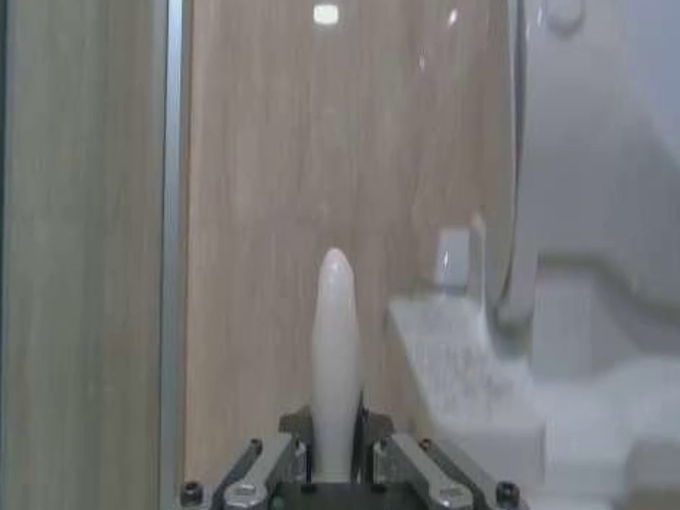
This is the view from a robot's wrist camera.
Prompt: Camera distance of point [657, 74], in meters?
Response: Point [657, 74] sits about 0.48 m away.

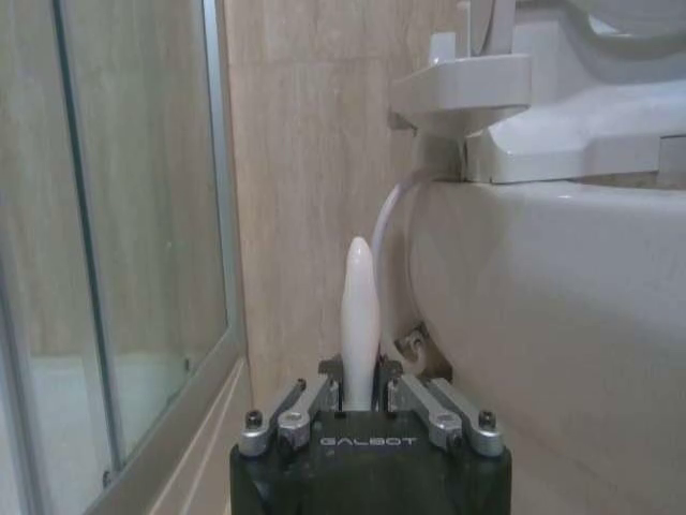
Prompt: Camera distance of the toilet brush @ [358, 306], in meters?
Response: The toilet brush @ [358, 306] sits about 0.19 m away.

